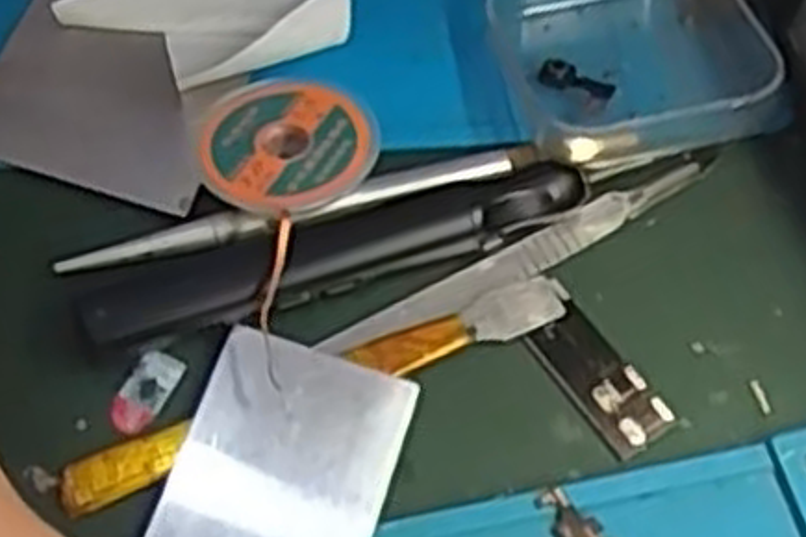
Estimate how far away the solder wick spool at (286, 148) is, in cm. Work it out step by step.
Edge pixels: (194, 146), (379, 146)
True size: about 4.6 cm
Apparent size = 379 - 194 = 185 px
Focal length: about 1270 px
Distance from the camera = focal length * true size / apparent size = 1270 * 4.6 / 185 = 31.6 cm
